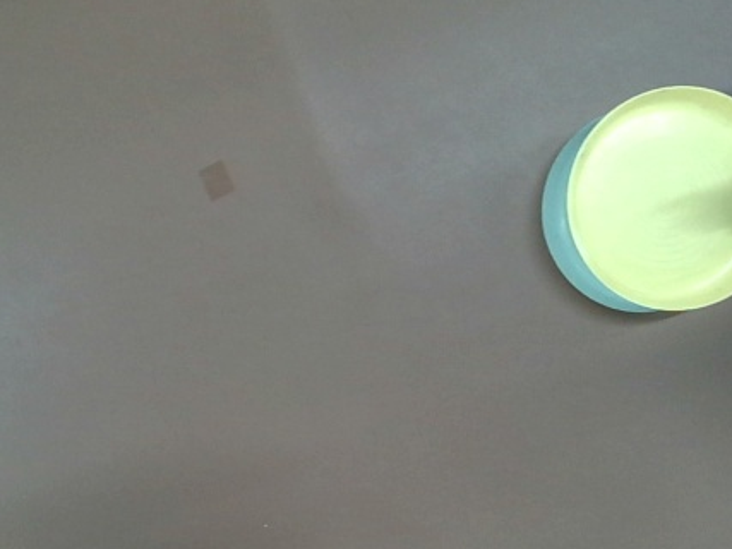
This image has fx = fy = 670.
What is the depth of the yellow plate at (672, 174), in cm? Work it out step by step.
Physical size ≈ 18.2 cm
Edges: (678, 88), (678, 309)
Apparent size = 309 - 88 = 221 px
Distance = focal length × physical size / apparent size = 670 × 18.2 / 221 = 55.2 cm
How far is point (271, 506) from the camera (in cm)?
61.2
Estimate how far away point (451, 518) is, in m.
0.61
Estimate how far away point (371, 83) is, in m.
0.58
